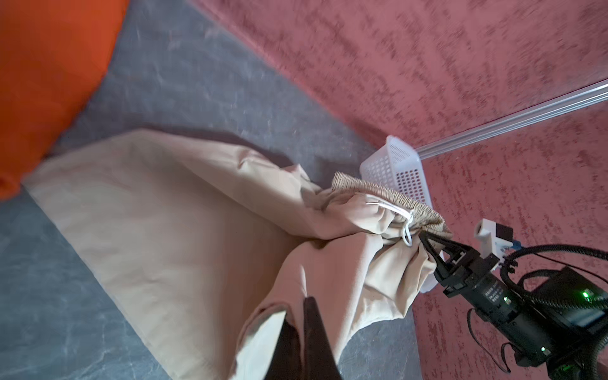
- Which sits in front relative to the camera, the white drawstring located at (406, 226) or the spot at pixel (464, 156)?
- the white drawstring located at (406, 226)
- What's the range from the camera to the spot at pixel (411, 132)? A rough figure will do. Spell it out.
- six hundred eighty-nine millimetres
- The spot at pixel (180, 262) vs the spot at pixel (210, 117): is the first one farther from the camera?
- no
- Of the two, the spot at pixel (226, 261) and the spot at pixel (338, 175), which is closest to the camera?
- the spot at pixel (226, 261)
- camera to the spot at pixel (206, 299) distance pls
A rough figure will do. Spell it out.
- two hundred forty-three millimetres
